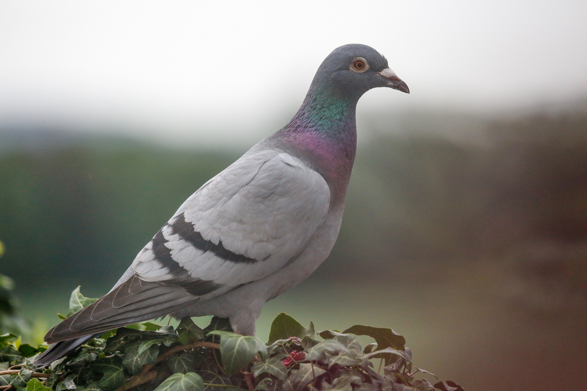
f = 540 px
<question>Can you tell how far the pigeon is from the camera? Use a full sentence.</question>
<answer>The pigeon has a depth from the camera of 360 mm.</answer>
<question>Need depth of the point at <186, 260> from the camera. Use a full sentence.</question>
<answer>The camera is separated from the point at <186, 260> by 358 mm.</answer>
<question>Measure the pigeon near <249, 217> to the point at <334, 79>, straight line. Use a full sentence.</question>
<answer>The distance from the pigeon near <249, 217> to the point at <334, 79> is 124 mm.</answer>
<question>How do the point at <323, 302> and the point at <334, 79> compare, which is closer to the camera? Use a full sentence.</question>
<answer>The nearer to the camera, of the point at <323, 302> and the point at <334, 79>, is the point at <334, 79>.</answer>
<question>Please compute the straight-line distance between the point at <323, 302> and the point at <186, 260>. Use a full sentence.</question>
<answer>In the real scene, the point at <323, 302> and the point at <186, 260> are separated by 206 mm, point to point.</answer>
